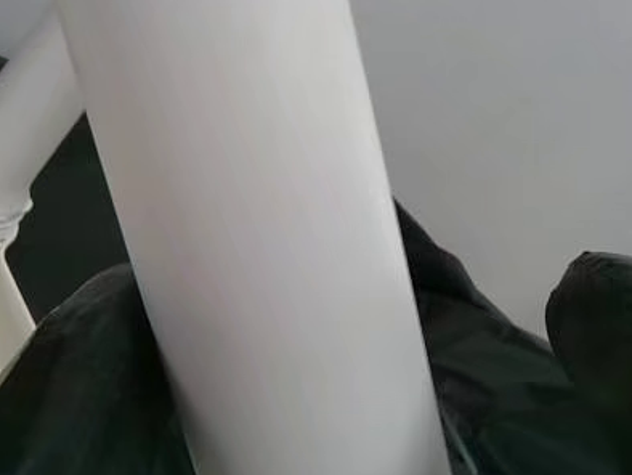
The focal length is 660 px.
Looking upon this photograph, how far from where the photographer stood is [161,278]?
7.5cm

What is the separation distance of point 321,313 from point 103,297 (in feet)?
0.087

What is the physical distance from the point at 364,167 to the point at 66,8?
0.038m

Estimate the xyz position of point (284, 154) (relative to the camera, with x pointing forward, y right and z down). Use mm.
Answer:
(71, -3, -9)

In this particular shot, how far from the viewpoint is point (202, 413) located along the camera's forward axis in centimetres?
7.7

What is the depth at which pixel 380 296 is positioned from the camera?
0.076m

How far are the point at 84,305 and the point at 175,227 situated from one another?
15 millimetres

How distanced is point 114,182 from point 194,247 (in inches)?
0.55

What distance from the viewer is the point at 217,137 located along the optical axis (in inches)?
2.74

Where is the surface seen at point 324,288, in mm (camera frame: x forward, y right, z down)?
(73, 1, 6)

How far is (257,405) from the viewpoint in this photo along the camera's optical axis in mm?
74

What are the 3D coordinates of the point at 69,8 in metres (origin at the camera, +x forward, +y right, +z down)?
(0.074, -0.028, -0.026)

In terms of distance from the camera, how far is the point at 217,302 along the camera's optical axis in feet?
0.239

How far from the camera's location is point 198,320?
0.074m

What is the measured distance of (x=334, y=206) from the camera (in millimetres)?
73

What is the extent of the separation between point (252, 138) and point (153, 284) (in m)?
0.021

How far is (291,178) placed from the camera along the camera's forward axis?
0.071 m
